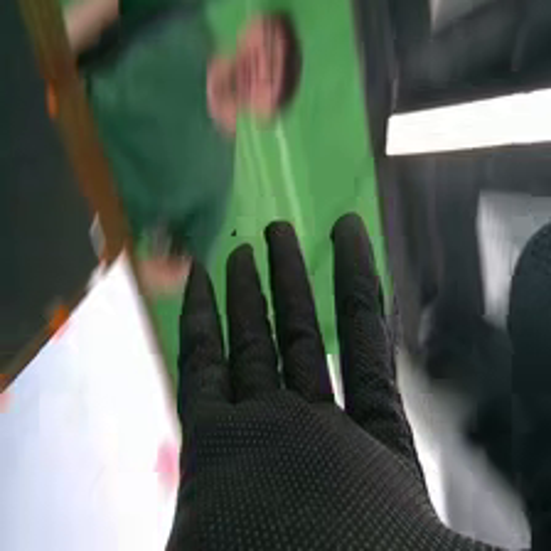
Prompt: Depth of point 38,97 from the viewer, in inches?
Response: 12.0 inches, roughly.

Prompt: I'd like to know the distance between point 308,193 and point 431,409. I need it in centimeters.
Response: Around 175.1 centimeters, point to point.

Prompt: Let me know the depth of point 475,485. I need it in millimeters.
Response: It's 2060 millimeters away.

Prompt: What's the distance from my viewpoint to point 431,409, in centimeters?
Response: Roughly 244.1 centimeters from the viewpoint.

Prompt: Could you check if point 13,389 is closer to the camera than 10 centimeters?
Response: nope

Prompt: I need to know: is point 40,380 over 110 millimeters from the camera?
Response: yep

